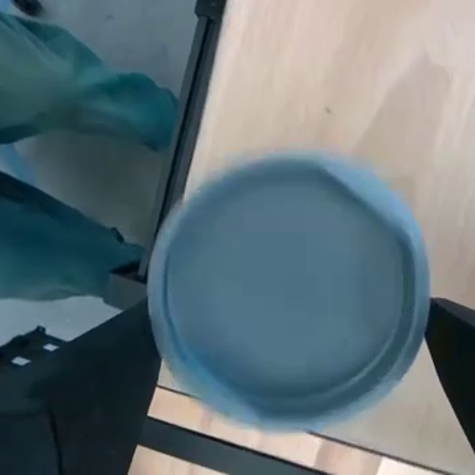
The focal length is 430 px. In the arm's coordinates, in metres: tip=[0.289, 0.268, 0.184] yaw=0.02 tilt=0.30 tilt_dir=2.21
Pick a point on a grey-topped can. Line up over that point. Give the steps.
Grey-topped can: at (290, 290)
Spot straight below the gripper: (302, 311)
Gap right in the image ≈ -0.003 m
Gap up in the image ≈ 0.006 m
Image right, in the arm's axes = (cos(yaw), sin(yaw)) = (cos(0.02), sin(0.02)) = (1.000, 0.020)
Image up, in the arm's axes = (-sin(yaw), cos(yaw)) = (-0.020, 1.000)
Move = gap right * image right + gap up * image up = -0.003 * (1.000, 0.020) + 0.006 * (-0.020, 1.000) = (-0.003, 0.006) m
New position = tip + move = (0.289, 0.268) + (-0.003, 0.006) = (0.286, 0.274) m
Distance to move = sqrt((-0.003)^2 + 0.006^2) = 0.007 m
Already lined up (within 0.02 m)? 0.007 < 0.02, so yes
